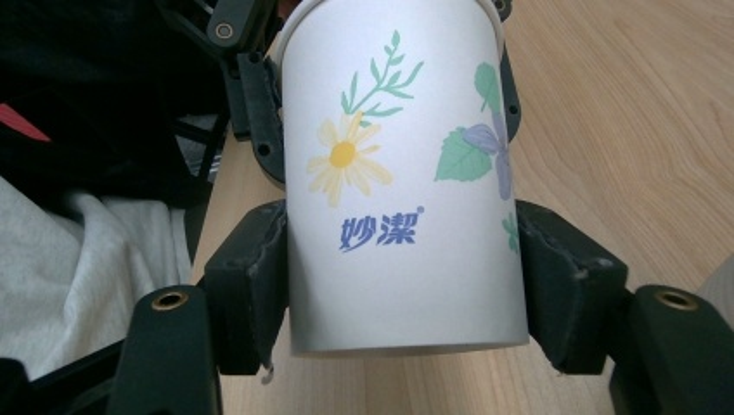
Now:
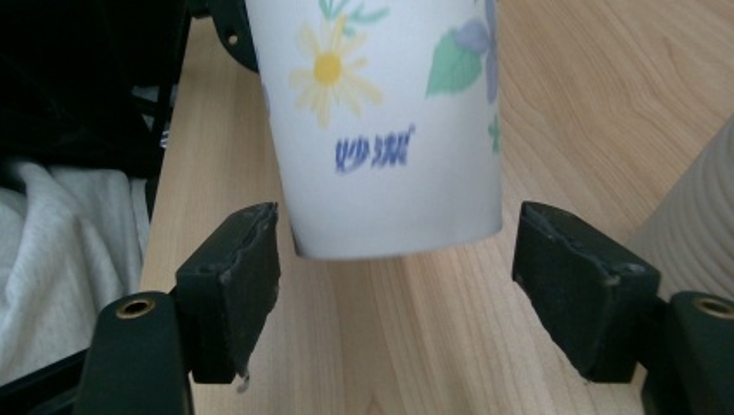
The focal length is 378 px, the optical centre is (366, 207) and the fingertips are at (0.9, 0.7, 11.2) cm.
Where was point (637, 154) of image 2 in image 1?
[680, 224]
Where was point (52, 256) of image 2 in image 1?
[106, 278]
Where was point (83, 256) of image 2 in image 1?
[131, 280]
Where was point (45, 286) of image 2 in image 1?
[100, 304]
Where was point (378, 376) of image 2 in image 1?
out of view
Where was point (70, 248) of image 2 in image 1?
[120, 271]
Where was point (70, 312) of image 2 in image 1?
[119, 329]
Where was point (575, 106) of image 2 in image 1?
[613, 168]
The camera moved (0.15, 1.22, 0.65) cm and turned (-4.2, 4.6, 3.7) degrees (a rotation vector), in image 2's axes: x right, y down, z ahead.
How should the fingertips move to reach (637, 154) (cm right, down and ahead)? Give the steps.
Same point in image 1: (680, 224)
Lens distortion: small
With the camera's turn undone = (680, 224) rotated by (4.2, -4.6, -3.7) degrees = (632, 178)
Parallax in y = 178 - 154 = 24 px
Pixels from centre = 178 - 207 = -29 px
Depth = (focal length × move down - pixels from centre × move ahead) / parallax = (378 × 1.22 - (-29) × 0.65) / 24 = (461.16 - (-18.85)) / 24 = 480.01 / 24 = 20.0 cm
Right of the camera ≈ 14.6 cm
Down from the camera ≈ -2.8 cm
Offset = (right, down, depth) - fingertips = (14.6, -2.8, 20.0) - (0.9, 0.7, 11.2) = (13.7, -3.5, 8.8) cm
Between the fingers? no
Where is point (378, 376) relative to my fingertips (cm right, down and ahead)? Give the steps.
Same point in image 1: out of view, so can't triangulate
Estimated depth ≈ 16.7 cm
Right of the camera = (x - centre x) × depth / focal length = (378 - 366) × 16.7 / 378 = 0.5 cm
Down from the camera = (y - centre y) × depth / focal length = (376 - 207) × 16.7 / 378 = 7.5 cm
Offset = (right, down, depth) - fingertips = (0.5, 7.5, 16.7) - (0.9, 0.7, 11.2) = (-0.4, 6.8, 5.5) cm
Between the fingers? no
